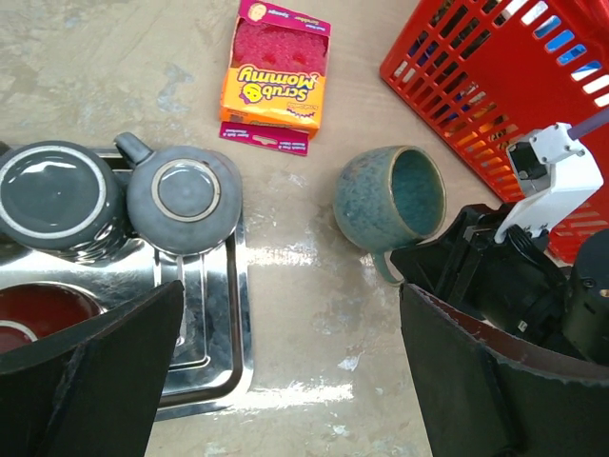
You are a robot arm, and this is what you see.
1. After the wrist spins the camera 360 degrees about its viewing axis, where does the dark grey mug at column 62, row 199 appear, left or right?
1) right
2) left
2) left
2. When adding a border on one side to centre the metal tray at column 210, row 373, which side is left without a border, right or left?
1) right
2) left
1) right
